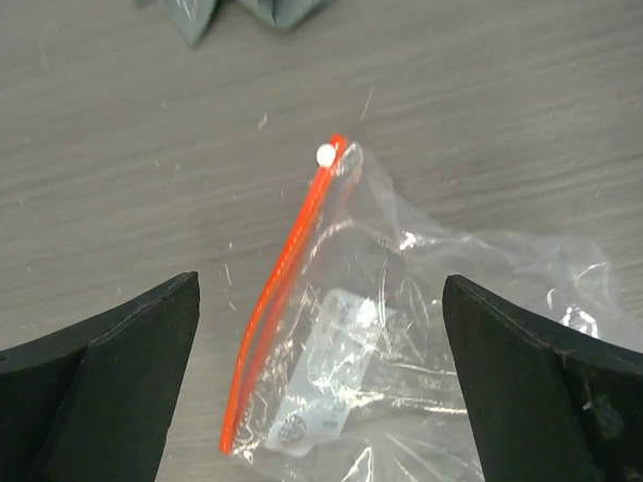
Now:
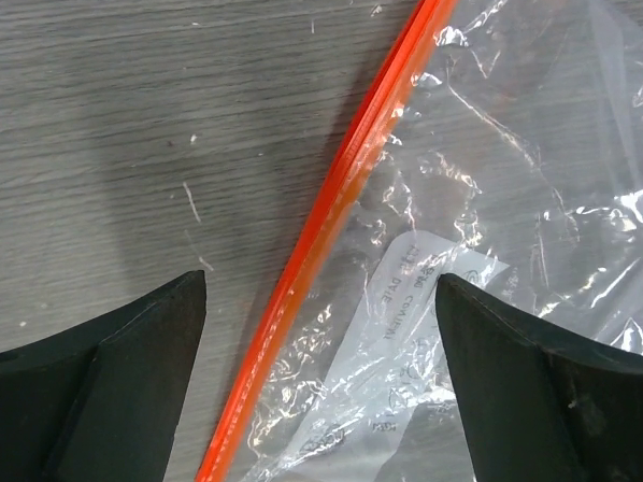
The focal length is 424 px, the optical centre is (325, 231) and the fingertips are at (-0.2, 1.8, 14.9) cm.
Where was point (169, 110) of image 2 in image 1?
[222, 232]
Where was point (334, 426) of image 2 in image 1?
[299, 419]
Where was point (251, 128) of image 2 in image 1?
[255, 238]
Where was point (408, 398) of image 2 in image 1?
[345, 402]
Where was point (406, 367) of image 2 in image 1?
[342, 380]
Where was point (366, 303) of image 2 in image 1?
[313, 334]
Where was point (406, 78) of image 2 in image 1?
[316, 206]
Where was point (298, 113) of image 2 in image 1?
[276, 231]
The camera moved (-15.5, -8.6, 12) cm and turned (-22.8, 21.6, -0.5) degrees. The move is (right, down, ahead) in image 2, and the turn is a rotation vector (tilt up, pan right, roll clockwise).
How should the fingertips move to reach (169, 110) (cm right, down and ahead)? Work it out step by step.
Match in image 1: (222, 232)
Lens distortion: small
With the camera's turn undone = (222, 232) rotated by (22.8, -21.6, 0.5) degrees = (3, 31)
Parallax in x = 3 - 169 = -166 px
Pixels from centre = 3 - 325 = -322 px
Depth = (focal length * move right - pixels from centre * move ahead) / parallax = (424 * (-15.5) - (-322) * 12) / (-166) = (-6572 - (-3864)) / (-166) = -2708 / (-166) = 16.3 cm
Right of the camera = (x - centre x) * depth / focal length = (169 - 325) * 16.3 / 424 = -6.0 cm
Down from the camera = (y - centre y) * depth / focal length = (110 - 231) * 16.3 / 424 = -4.7 cm
Offset = (right, down, depth) - fingertips = (-6.0, -4.7, 16.3) - (-0.2, 1.8, 14.9) = (-5.8, -6.5, 1.4) cm
Between the fingers? no
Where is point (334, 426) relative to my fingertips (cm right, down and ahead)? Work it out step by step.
Match in image 1: (299, 419)
Lens distortion: small
With the camera's turn undone = (299, 419) rotated by (22.8, -21.6, 0.5) degrees = (134, 245)
Parallax in x = 134 - 334 = -200 px
Pixels from centre = 134 - 325 = -191 px
Depth = (focal length * move right - pixels from centre * move ahead) / parallax = (424 * (-15.5) - (-191) * 12) / (-200) = (-6572 - (-2292)) / (-200) = -4280 / (-200) = 21.4 cm
Right of the camera = (x - centre x) * depth / focal length = (334 - 325) * 21.4 / 424 = 0.5 cm
Down from the camera = (y - centre y) * depth / focal length = (426 - 231) * 21.4 / 424 = 9.8 cm
Offset = (right, down, depth) - fingertips = (0.5, 9.8, 21.4) - (-0.2, 1.8, 14.9) = (0.7, 8.0, 6.5) cm
Between the fingers? no
